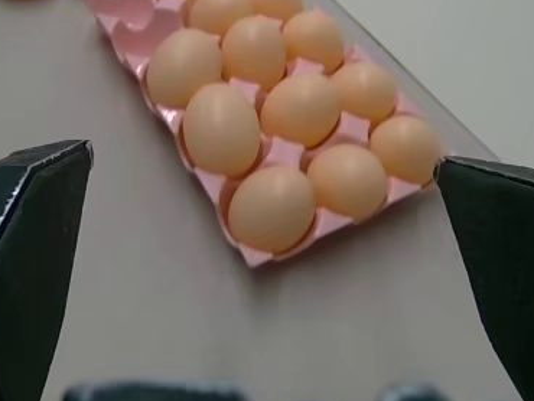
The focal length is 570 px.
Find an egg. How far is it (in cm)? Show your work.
Position in the image: (272, 208)
Edges: (259, 248), (286, 167)
Apparent size = √((286 − 259)² + (248 − 167)²) = 85 px
Actual size ≈ 4.0 cm
Distance = focal length × actual size ÷ apparent size = 570 × 4.0 ÷ 85 = 26.8 cm
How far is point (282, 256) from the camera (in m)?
0.270
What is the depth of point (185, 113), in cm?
30.2
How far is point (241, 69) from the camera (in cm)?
33.4
